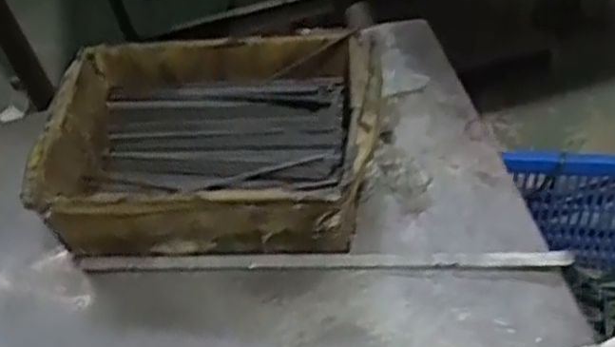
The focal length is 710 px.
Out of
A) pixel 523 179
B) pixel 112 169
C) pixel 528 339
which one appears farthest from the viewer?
pixel 523 179

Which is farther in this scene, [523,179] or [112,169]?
[523,179]

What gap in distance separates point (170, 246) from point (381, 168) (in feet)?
0.566

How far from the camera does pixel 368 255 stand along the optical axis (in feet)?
1.671

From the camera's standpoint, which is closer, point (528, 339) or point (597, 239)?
point (528, 339)

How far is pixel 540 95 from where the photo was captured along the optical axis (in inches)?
58.01

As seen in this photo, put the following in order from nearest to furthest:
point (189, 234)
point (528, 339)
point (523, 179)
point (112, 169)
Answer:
point (528, 339)
point (189, 234)
point (112, 169)
point (523, 179)

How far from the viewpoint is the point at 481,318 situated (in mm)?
477

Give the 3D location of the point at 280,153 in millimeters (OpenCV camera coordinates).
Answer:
(-21, -16, 558)

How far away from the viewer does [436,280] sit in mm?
497

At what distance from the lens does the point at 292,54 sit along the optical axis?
58.0 centimetres

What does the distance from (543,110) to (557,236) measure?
0.341 meters

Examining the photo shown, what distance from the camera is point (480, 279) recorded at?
1.625 ft

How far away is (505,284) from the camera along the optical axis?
49.0cm

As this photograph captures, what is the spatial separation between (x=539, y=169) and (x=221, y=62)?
0.617m

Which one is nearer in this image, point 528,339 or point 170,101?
point 528,339

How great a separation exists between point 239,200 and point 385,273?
11.8cm

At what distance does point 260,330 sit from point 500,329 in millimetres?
163

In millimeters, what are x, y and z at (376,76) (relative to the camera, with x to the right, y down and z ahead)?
(53, -73, 536)

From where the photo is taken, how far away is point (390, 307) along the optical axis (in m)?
0.487

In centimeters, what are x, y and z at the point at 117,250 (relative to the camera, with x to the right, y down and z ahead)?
(-14.3, 5.8, 53.4)

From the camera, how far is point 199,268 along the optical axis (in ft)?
1.708

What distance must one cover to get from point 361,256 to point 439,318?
0.235ft
